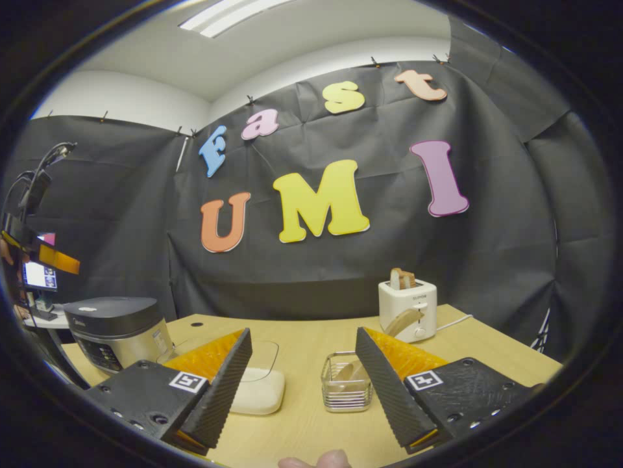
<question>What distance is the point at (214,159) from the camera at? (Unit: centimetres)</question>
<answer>112</answer>
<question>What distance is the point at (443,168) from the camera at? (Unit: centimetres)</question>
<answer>62</answer>
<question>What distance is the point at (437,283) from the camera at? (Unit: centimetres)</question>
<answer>63</answer>
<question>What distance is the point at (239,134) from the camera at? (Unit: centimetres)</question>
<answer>108</answer>
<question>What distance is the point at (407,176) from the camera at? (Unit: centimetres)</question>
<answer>67</answer>
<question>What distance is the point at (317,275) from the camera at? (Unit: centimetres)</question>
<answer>77</answer>
